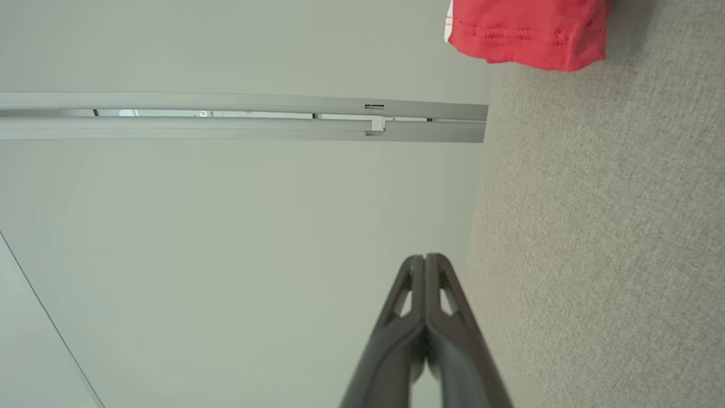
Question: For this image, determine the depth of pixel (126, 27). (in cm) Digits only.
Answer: 63.5

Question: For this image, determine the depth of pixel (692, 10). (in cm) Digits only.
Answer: 14.3

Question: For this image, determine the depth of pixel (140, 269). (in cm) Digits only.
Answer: 85.3

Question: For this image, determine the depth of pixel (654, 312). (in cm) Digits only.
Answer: 15.5

